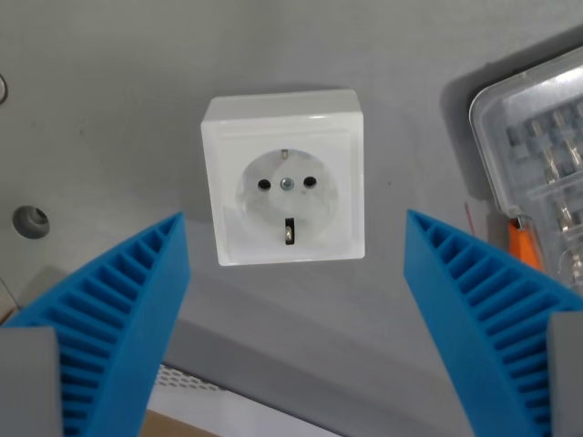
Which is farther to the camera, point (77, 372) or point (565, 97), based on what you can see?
point (565, 97)

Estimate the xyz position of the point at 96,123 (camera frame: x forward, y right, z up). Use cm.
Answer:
(25.4, -9.1, 4.6)

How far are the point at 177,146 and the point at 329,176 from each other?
82 mm

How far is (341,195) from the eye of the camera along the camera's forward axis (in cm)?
21.4

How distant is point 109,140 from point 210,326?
0.110m

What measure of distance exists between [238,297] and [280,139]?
11.2cm

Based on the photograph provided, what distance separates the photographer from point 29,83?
0.247 meters

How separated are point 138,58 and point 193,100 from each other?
0.029 m

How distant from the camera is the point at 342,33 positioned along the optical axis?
236 mm

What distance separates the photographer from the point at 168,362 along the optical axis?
12.08 inches

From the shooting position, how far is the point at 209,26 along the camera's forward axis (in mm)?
236

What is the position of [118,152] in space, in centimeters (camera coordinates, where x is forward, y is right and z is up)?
(25.9, -8.2, 3.4)

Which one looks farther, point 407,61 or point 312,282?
point 312,282

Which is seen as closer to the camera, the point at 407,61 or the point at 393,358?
the point at 407,61

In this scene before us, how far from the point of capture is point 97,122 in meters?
0.253

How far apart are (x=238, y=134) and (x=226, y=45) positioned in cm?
5.4

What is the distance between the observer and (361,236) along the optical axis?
223 millimetres

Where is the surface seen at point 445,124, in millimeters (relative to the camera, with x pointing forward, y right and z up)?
(252, 69, 46)

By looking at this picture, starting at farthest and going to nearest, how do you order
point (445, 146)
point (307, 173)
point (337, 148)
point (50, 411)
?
point (445, 146) → point (307, 173) → point (337, 148) → point (50, 411)

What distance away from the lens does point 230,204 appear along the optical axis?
8.56 inches

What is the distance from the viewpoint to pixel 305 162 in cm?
22.7

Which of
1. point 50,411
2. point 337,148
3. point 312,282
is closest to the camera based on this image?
point 50,411

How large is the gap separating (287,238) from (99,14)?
0.406 ft
